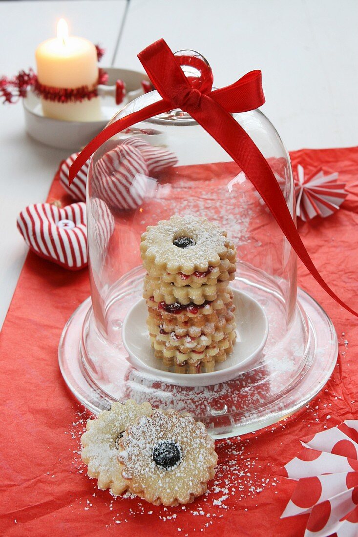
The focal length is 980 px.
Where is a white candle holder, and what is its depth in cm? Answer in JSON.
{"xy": [79, 128], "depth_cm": 86.7}
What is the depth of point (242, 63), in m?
1.053
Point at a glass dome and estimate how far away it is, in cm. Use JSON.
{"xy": [258, 284], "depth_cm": 70.0}
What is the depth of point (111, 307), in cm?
69.1
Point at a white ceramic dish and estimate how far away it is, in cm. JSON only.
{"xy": [223, 370], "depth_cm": 59.8}
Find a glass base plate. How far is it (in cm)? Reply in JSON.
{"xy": [211, 401], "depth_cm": 60.1}
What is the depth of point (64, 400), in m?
0.618
